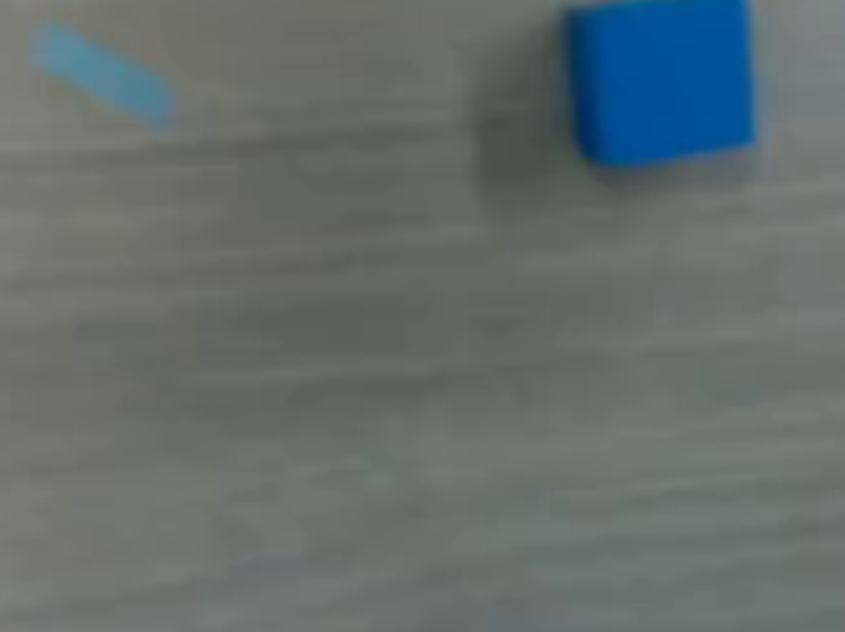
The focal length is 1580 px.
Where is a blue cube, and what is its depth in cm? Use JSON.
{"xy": [662, 63], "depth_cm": 25.0}
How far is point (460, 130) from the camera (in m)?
0.275
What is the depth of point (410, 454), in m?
0.289
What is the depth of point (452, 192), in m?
0.278
